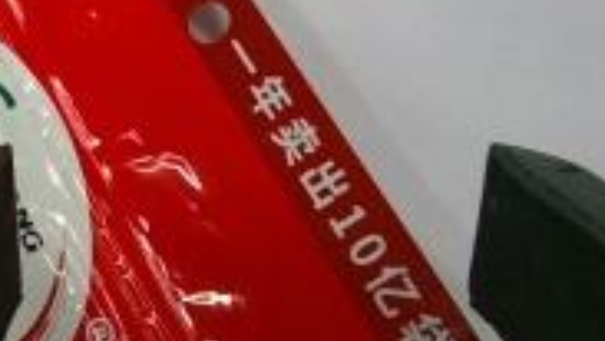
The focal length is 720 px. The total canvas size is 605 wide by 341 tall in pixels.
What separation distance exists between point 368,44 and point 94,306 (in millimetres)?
73

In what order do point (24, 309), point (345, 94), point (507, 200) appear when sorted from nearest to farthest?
point (507, 200) < point (24, 309) < point (345, 94)

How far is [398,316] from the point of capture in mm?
118

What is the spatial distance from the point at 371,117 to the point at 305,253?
34 millimetres

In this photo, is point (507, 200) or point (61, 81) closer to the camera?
point (507, 200)

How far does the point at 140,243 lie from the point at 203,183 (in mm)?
15

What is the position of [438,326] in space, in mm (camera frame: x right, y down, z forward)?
(20, 24, 116)

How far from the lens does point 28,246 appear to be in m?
0.124

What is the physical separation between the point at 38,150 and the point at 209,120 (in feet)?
0.108

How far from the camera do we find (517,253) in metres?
0.094

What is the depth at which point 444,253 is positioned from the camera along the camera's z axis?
138 mm

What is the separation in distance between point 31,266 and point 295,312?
0.156 feet

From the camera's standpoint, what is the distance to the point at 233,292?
0.403 ft

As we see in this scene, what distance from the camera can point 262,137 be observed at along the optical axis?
127 mm

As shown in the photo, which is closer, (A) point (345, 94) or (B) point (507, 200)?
(B) point (507, 200)

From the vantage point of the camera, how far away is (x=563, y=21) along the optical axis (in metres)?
0.152

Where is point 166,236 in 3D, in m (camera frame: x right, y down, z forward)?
(-0.024, 0.012, 0.125)

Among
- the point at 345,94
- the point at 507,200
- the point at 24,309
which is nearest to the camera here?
the point at 507,200

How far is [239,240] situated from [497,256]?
0.143 ft

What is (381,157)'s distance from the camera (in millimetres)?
141

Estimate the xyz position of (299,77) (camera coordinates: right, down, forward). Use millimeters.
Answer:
(-1, -16, 128)

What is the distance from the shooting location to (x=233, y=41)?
0.427 ft
